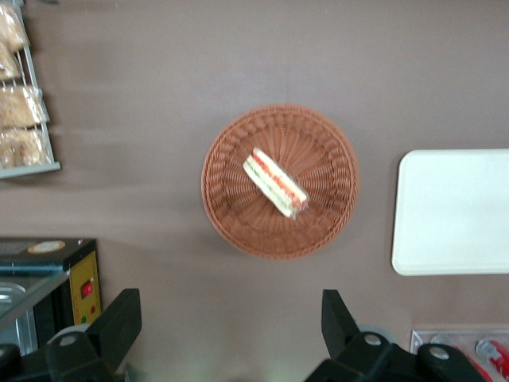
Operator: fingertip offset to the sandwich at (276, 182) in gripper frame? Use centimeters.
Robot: I can touch the sandwich at (276, 182) with my fingertips by moving 4.8cm to the right, 1.2cm up and 37.6cm forward.
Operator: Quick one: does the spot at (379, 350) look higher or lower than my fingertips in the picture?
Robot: In the picture, the spot at (379, 350) appears lower than the fingertips.
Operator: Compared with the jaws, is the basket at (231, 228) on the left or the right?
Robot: Compared with the jaws, the basket at (231, 228) is off to the left.
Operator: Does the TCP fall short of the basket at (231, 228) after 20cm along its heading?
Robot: Yes
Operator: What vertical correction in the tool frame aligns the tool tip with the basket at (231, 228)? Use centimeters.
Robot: In gripper coordinates, the vertical correction needed to align with the basket at (231, 228) is 8.5cm down.
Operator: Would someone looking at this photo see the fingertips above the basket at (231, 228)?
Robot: No.
